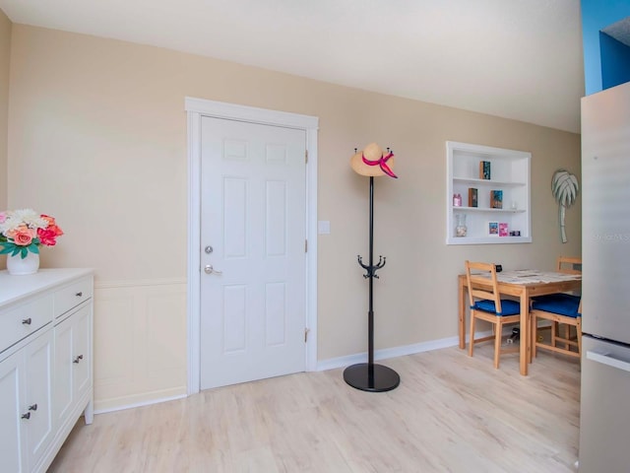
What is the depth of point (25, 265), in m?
1.59
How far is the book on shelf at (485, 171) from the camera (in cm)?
348.8
